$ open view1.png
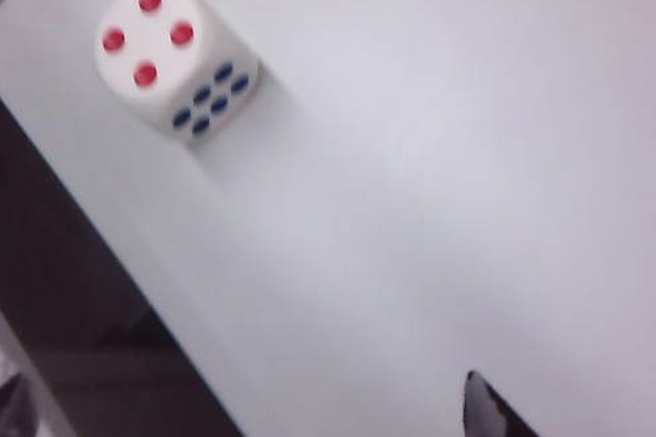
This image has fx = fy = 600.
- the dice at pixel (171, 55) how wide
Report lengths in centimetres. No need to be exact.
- 8 cm
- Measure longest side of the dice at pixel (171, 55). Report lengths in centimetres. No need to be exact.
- 11 cm
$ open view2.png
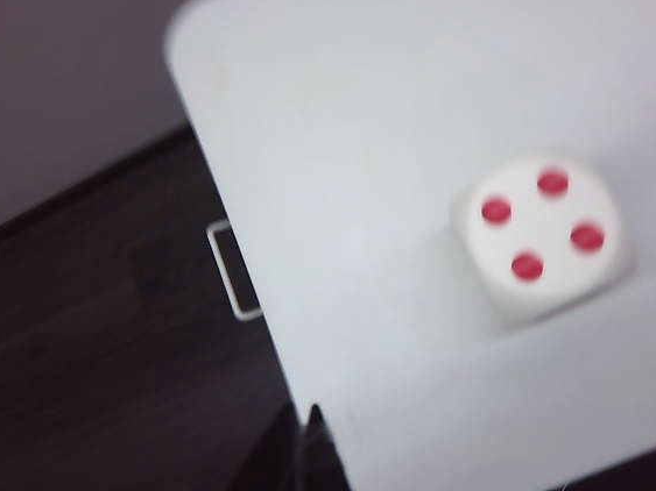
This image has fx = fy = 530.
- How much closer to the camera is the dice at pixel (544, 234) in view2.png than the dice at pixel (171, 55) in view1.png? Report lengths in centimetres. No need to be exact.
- 10 cm
